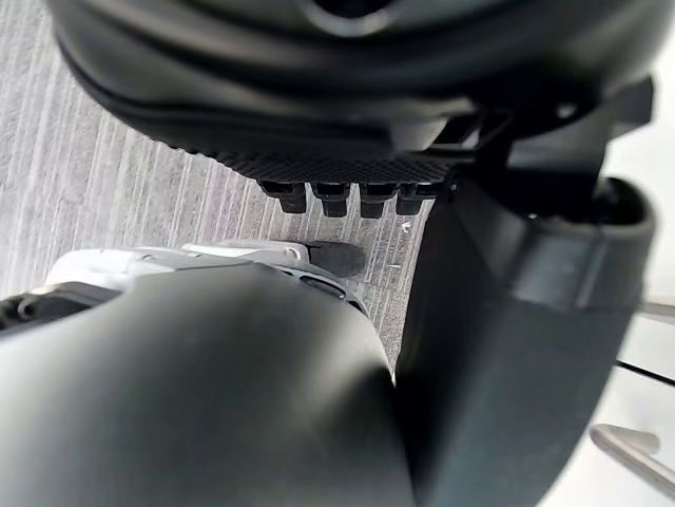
> Let me know the depth of point <592, 189>.
Estimated at 4.7 cm.
> Estimate the distance between the camera and point <116, 334>.
The camera is 6.2 cm from point <116, 334>.
> Please compute the straight-line distance between point <73, 247> and point <282, 162>.
Around 74.7 cm.
> Checking: how far is point <116, 334> from point <592, 189>?
About 8.8 cm, straight-line.
